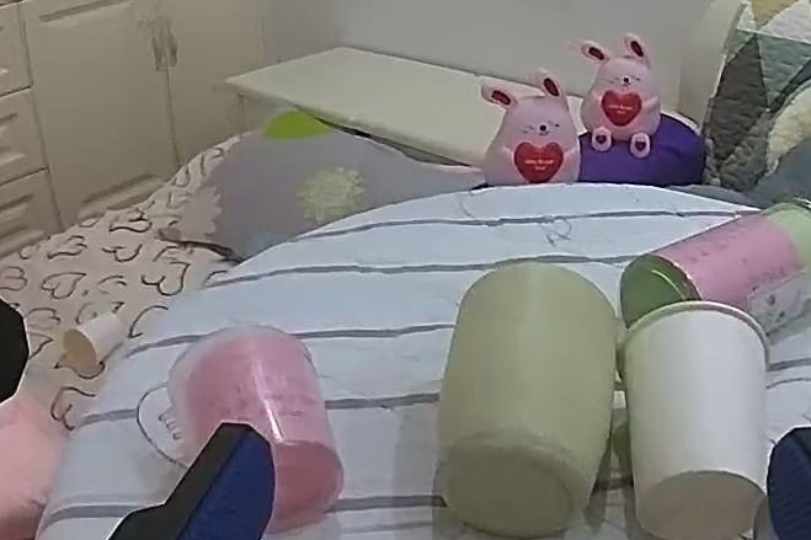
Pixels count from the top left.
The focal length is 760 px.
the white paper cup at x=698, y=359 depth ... 304 millimeters
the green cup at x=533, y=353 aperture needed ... 68 millimeters
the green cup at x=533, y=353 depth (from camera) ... 301 millimeters
